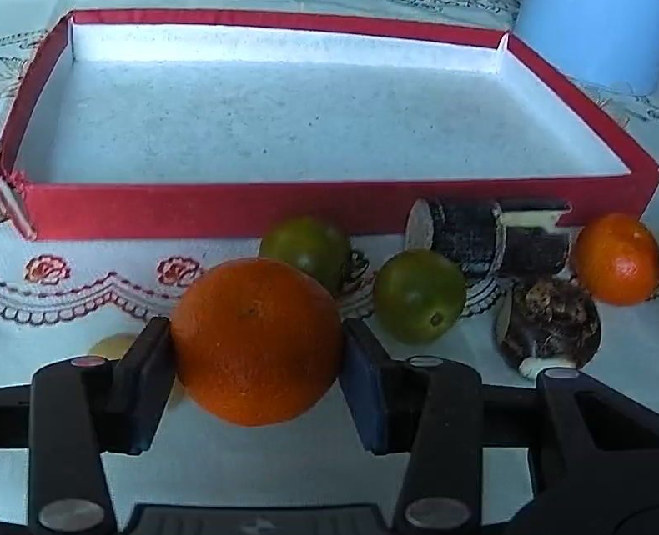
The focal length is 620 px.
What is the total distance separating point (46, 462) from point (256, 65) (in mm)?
361

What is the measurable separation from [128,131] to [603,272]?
0.245m

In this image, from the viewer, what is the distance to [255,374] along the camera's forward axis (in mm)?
133

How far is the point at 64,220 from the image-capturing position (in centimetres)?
22.7

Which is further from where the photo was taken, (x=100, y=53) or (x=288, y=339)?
(x=100, y=53)

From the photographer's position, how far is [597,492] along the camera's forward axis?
6.7cm

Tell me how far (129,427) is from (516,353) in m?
0.162

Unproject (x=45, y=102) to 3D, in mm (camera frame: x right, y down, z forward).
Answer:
(-149, -85, 296)

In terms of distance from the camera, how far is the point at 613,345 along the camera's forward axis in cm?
24.8

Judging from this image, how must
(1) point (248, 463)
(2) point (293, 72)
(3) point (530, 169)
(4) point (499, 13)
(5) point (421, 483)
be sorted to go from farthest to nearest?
1. (4) point (499, 13)
2. (2) point (293, 72)
3. (3) point (530, 169)
4. (1) point (248, 463)
5. (5) point (421, 483)

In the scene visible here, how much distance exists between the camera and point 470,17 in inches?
22.24

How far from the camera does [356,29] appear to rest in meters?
0.406

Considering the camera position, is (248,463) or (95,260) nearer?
(248,463)

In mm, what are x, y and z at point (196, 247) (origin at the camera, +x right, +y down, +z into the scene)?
(-55, -8, 254)

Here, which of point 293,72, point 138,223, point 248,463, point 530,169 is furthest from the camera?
point 293,72

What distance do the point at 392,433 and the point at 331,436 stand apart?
0.307ft

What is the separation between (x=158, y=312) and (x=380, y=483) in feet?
0.331

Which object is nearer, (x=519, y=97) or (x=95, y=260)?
(x=95, y=260)

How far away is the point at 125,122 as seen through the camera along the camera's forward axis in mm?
317

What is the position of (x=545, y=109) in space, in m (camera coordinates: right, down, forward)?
(0.150, -0.104, 0.403)

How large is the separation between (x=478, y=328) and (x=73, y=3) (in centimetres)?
40.7

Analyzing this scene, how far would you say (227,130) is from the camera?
0.328 meters

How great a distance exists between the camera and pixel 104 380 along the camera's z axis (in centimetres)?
10.3
